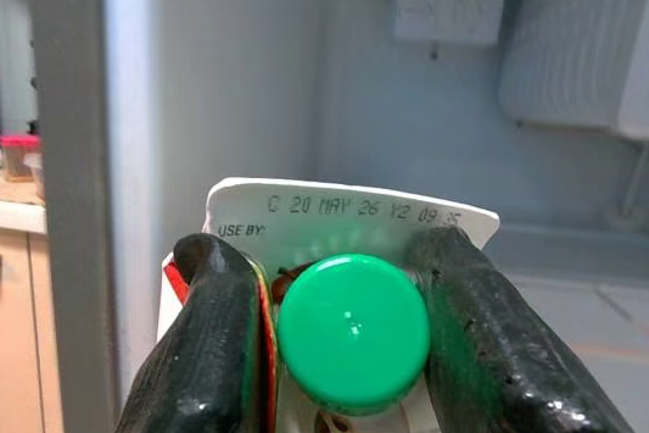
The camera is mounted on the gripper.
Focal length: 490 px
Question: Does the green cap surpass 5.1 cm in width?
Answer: No

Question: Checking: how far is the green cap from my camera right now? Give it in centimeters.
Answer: Roughly 8.3 cm.

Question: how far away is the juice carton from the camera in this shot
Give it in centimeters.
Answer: Depth: 9.1 cm.

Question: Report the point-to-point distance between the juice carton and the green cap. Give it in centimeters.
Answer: Roughly 2.2 cm.

